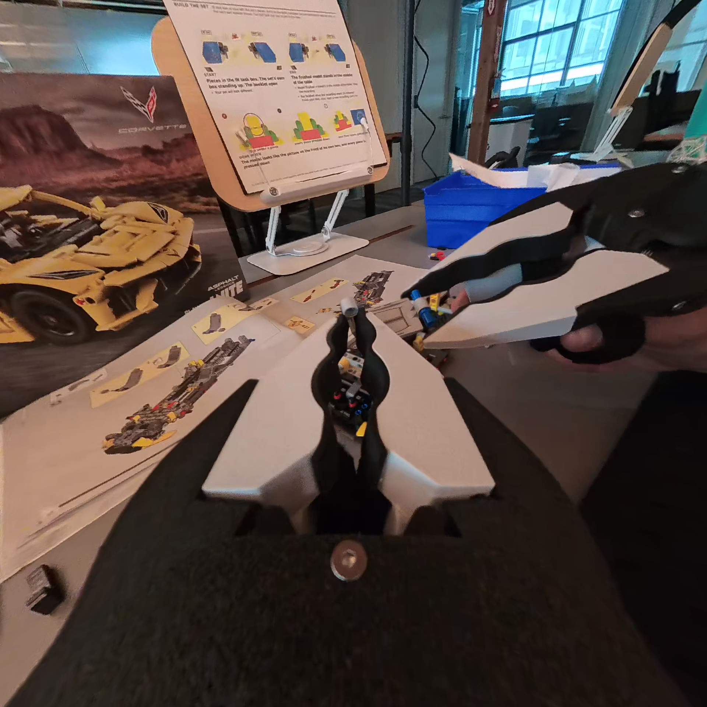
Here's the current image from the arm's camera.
1. What distance is point x=349, y=158 from the camera at?
About 51.8 cm.
2. Tell which is farther away: point x=27, y=589 or point x=191, y=320.
Point x=191, y=320.
3. Could you estimate how far point x=312, y=477 is from the camera?
About 6.8 cm.
4. How far away from the viewer does point x=131, y=305 sit?
About 35.2 cm.
